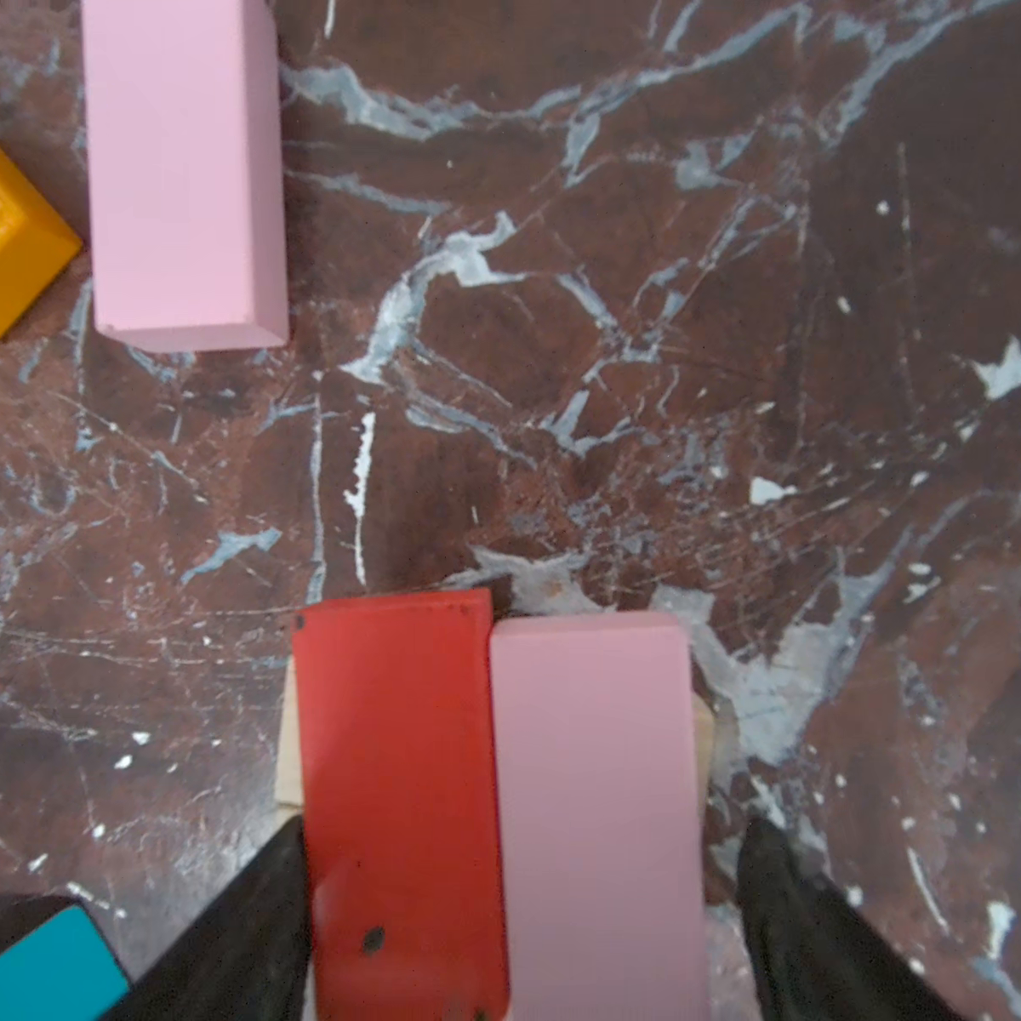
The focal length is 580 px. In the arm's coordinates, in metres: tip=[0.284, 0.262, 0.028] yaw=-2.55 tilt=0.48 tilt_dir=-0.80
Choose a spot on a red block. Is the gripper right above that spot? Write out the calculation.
Red block: pixel (398, 777)
Going straight down, the gripper lands at: (516, 843)
Gap right in the picture: about -0.016 m
Gap up in the picture: about 0.014 m
Picture right, in the arm's axes = (cos(yaw), sin(yaw)) = (cos(-2.55), sin(-2.55)) = (-0.830, -0.558)
Picture up, in the arm's axes = (-sin(yaw), cos(yaw)) = (0.558, -0.830)
Move = gap right * picture right + gap up * picture up = -0.016 * (-0.830, -0.558) + 0.014 * (0.558, -0.830) = (0.021, -0.003) m
Target = tip + move = (0.284, 0.262) + (0.021, -0.003) = (0.305, 0.259) m
Length of the move = sqrt(0.021^2 + (-0.003)^2) = 0.021 m
Lined up (within 0.02 m)? 0.021 >= 0.02, so no
